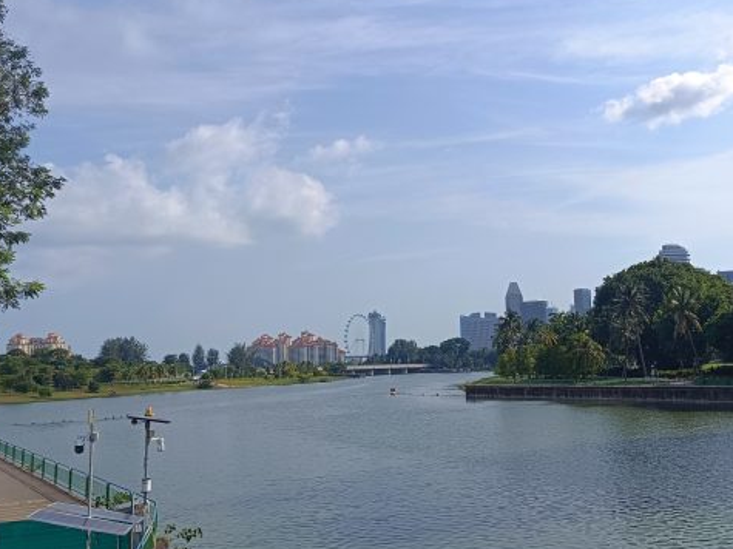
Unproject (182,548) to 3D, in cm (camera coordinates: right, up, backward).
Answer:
(-648, -974, -2971)

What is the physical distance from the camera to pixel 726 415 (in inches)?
2994

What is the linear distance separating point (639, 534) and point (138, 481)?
30701 millimetres

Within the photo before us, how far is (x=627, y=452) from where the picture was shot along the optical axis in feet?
170

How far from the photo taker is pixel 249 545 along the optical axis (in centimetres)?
3056

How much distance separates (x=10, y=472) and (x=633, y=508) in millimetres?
30916

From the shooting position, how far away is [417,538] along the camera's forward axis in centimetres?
3024

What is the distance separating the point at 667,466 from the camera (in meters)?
45.0

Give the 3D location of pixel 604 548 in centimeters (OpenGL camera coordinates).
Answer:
(813, -935, -2749)

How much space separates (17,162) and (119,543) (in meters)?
16.0

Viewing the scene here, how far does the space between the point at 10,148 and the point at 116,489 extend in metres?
12.6

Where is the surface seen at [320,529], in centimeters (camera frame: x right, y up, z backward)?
(-179, -1012, -3271)

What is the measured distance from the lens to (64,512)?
54.3ft

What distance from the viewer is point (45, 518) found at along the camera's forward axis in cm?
1572

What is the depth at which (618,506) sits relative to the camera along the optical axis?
34.4 metres

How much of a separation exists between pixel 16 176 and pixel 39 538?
50.0 ft

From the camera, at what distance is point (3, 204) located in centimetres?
2733
